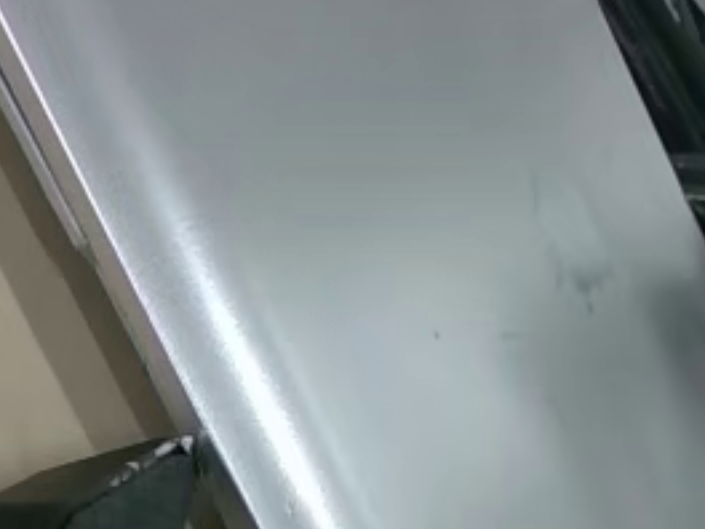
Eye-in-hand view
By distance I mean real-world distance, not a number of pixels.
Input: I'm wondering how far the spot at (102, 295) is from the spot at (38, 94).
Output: 20 mm
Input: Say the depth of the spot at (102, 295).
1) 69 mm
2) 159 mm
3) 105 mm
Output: 3
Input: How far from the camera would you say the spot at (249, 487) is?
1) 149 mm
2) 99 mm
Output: 2
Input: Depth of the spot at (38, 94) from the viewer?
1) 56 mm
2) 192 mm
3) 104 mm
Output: 3
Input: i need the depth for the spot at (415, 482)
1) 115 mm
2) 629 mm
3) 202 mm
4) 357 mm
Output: 1
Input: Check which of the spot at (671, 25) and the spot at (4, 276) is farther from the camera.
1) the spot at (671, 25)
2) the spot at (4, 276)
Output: 1
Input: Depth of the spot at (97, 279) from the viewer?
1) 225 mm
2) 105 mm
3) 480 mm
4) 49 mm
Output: 2
